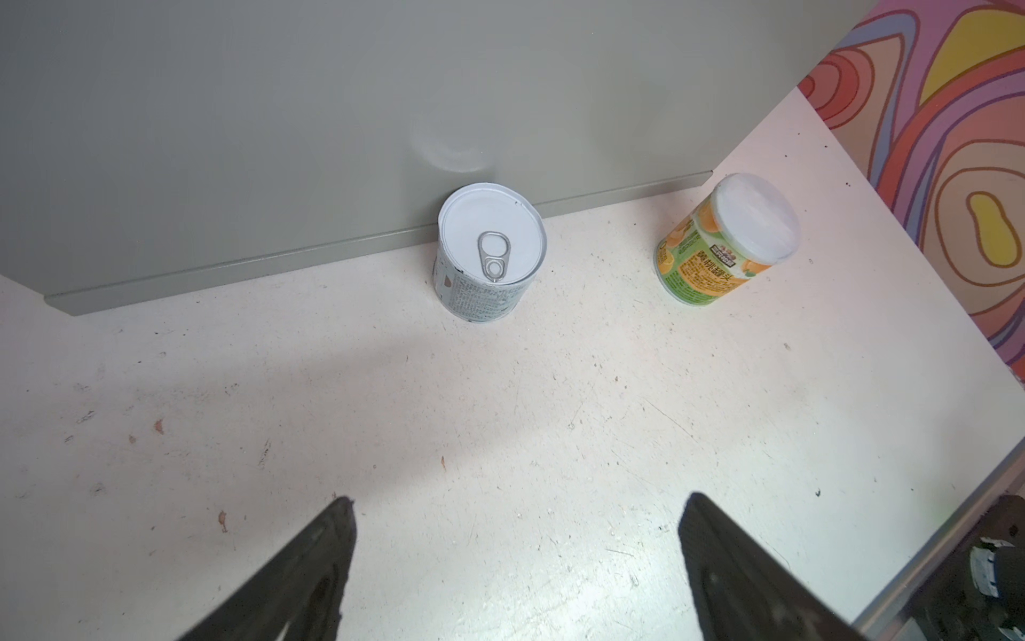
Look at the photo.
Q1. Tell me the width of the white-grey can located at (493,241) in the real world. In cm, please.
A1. About 7.0 centimeters

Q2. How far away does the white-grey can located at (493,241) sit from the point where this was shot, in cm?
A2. About 23.8 centimeters

